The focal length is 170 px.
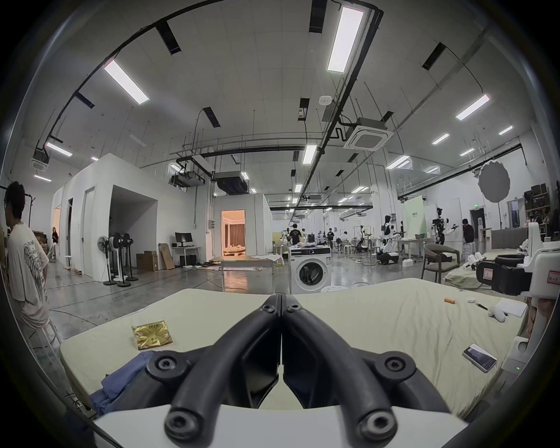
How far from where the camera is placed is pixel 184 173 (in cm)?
559.4

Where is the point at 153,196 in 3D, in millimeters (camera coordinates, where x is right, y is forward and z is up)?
(-4225, 4413, 943)

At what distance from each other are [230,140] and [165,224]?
4392mm

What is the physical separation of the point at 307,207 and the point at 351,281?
5.593 meters

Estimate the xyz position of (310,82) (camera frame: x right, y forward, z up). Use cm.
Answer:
(87.9, 368.2, 420.9)

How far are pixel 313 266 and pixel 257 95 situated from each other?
5179 millimetres

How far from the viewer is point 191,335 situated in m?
0.535

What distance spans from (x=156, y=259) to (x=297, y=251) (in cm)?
480.0

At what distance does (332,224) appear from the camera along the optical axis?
8594 millimetres

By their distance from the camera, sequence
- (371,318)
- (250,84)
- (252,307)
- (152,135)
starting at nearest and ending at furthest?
1. (371,318)
2. (252,307)
3. (250,84)
4. (152,135)

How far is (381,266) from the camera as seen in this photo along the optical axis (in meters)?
4.379

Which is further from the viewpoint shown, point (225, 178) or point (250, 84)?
point (225, 178)

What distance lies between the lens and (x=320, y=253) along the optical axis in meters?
2.315

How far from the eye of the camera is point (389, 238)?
14.986ft

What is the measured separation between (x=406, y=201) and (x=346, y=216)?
3.662 meters

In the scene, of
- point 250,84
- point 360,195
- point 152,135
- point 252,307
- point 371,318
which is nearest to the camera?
point 371,318

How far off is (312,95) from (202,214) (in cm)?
626.4

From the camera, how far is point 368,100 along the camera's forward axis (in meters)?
4.041

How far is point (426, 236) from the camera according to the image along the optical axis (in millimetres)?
3969

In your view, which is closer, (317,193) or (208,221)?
(208,221)

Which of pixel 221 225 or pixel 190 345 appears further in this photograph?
pixel 221 225

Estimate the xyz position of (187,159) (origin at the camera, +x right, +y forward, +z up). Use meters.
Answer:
(-3.068, 4.638, 2.158)

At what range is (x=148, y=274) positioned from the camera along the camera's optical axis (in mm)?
3638
